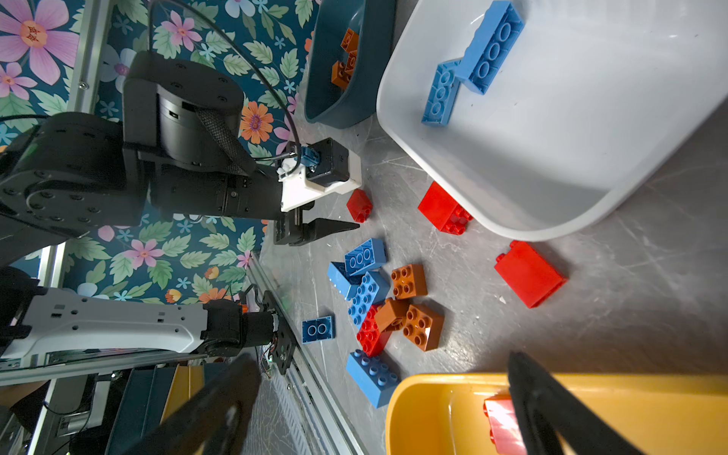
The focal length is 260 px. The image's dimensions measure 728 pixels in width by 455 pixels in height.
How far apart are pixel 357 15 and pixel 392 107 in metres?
0.312

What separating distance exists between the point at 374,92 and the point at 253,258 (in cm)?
61.7

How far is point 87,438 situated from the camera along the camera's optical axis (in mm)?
705

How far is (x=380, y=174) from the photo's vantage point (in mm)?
370

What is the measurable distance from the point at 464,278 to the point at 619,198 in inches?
5.64

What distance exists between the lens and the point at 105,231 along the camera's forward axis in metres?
0.600

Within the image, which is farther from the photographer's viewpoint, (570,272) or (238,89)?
(238,89)

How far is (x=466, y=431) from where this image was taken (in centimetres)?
21.8

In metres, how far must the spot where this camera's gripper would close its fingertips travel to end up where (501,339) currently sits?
0.162

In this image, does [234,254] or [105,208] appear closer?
[105,208]

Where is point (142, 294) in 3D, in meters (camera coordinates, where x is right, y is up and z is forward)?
(-0.630, -0.184, 0.668)

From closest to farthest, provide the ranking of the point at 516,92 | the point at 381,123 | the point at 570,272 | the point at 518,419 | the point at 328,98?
the point at 518,419, the point at 570,272, the point at 516,92, the point at 381,123, the point at 328,98

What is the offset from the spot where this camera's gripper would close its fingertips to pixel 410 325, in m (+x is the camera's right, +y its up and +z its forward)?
(0.032, -0.051, 0.167)

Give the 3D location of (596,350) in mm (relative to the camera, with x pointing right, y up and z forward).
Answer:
(142, -81, 168)

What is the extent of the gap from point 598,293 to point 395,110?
23.8 centimetres

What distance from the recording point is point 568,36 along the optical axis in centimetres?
20.6

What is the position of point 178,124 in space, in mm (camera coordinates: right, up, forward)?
(-145, 64, 182)

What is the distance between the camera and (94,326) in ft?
1.100

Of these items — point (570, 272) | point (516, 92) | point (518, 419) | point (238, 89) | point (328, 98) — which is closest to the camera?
point (518, 419)

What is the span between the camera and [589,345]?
0.170 m

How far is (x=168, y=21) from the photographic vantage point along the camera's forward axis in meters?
0.570

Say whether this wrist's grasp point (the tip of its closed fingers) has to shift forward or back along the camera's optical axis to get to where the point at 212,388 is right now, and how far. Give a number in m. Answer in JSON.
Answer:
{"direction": "back", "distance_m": 0.023}

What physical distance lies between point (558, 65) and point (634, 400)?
8.98 inches

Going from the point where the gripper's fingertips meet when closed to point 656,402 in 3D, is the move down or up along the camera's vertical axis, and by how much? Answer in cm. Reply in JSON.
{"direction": "down", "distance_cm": 4.7}

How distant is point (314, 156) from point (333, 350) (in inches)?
11.69

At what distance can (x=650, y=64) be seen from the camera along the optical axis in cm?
16.7

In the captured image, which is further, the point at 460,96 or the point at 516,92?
the point at 460,96
